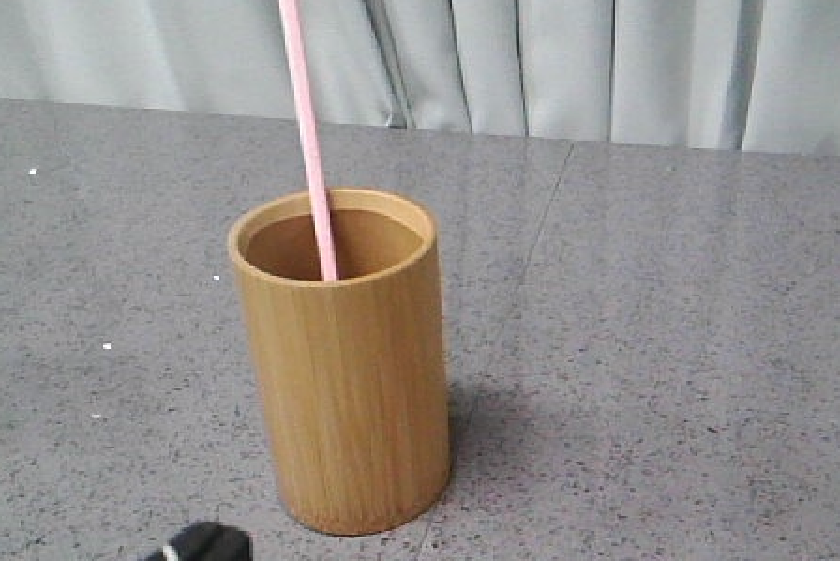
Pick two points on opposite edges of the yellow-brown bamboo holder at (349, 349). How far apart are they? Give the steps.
Physical size ≈ 7.5 cm
Edges: (257, 373), (444, 349)
Apparent size = √((444 - 257)² + (373 - 349)²) = 189 px
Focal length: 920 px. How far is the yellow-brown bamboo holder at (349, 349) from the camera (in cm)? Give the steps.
Distance from the camera = focal length × physical size / apparent size = 920 × 7.5 / 189 = 36.5 cm
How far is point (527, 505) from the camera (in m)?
0.422
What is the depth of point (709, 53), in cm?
73.2
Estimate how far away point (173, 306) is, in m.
0.564
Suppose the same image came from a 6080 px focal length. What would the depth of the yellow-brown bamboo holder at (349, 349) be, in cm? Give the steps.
Distance from the camera = focal length × physical size / apparent size = 6080 × 7.5 / 189 = 241.3 cm
